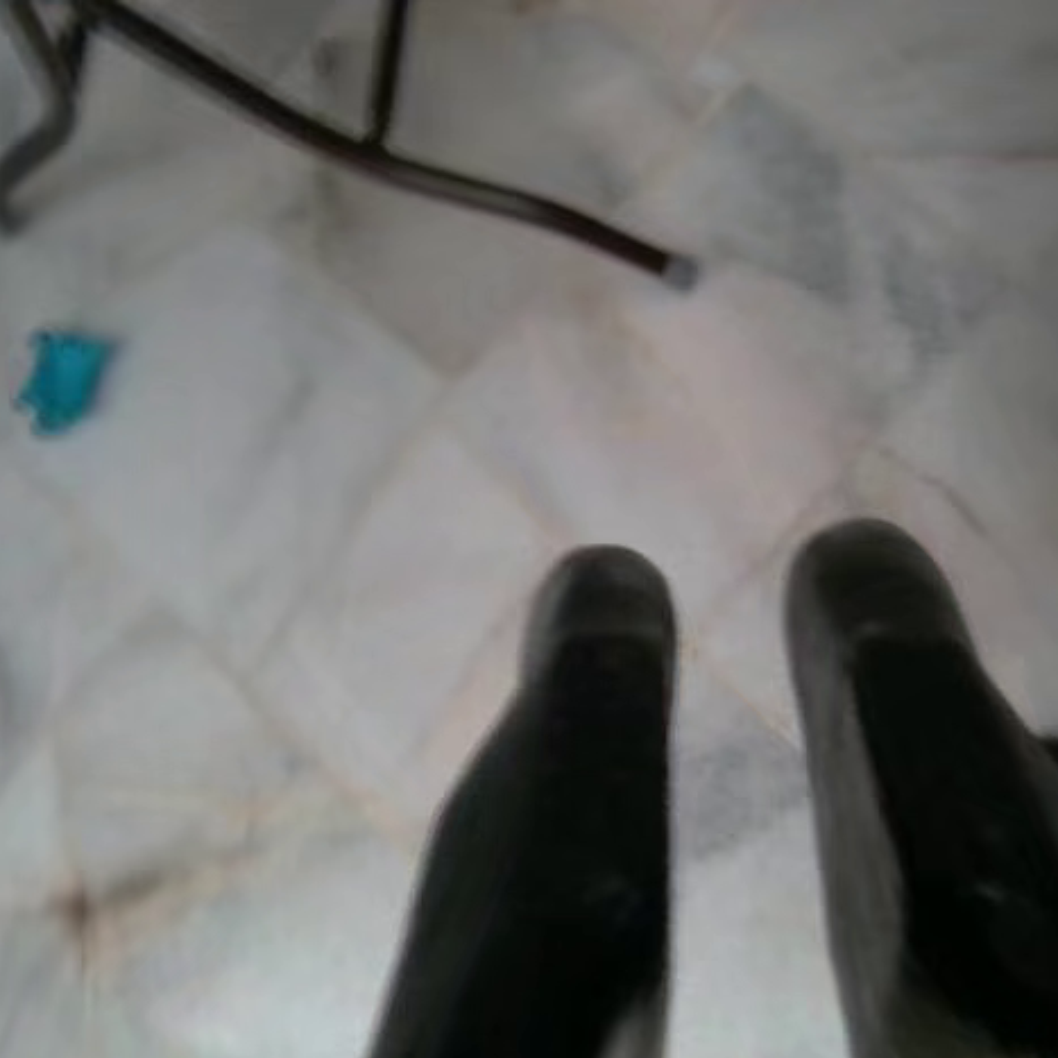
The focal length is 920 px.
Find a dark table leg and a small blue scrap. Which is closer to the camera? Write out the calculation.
Dark table leg: at (390, 171), depth ≈ 58.7 cm
Small blue scrap: at (62, 377), depth ≈ 78.8 cm
Comparison: 58.7 < 78.8
Answer: dark table leg
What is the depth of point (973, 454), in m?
0.619
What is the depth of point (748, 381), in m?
0.651
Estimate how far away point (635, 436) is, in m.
0.661
